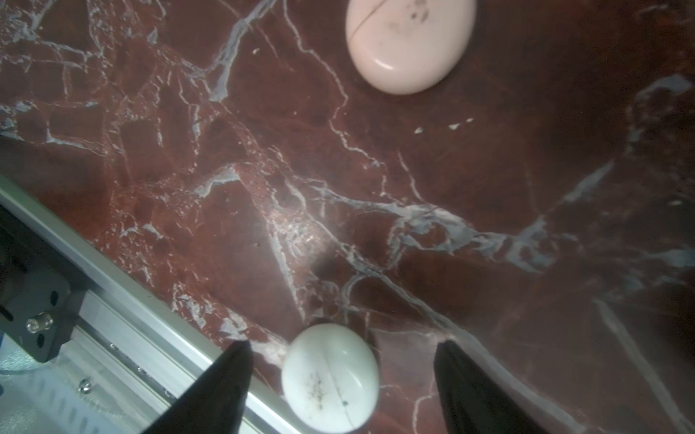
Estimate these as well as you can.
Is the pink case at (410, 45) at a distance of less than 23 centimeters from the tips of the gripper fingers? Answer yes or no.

yes

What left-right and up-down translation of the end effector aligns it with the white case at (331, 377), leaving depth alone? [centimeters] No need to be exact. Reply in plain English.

1 centimeter left and 3 centimeters down in the end effector's frame.

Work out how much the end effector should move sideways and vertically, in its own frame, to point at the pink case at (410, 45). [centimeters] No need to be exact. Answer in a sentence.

To line the gripper up with the pink case at (410, 45) in its own frame, it should move 3 centimeters right and 10 centimeters up.

